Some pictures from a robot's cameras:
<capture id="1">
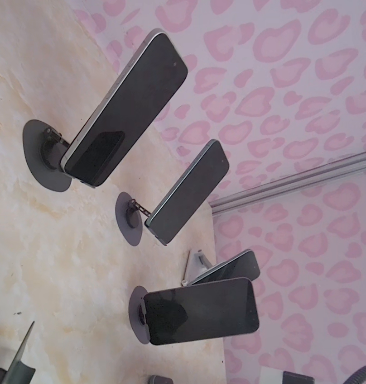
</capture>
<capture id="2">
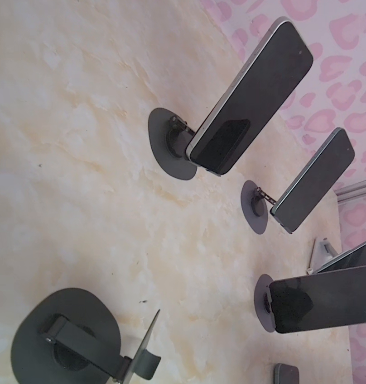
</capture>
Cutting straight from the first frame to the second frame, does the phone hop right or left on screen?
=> right
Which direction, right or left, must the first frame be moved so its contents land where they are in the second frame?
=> right
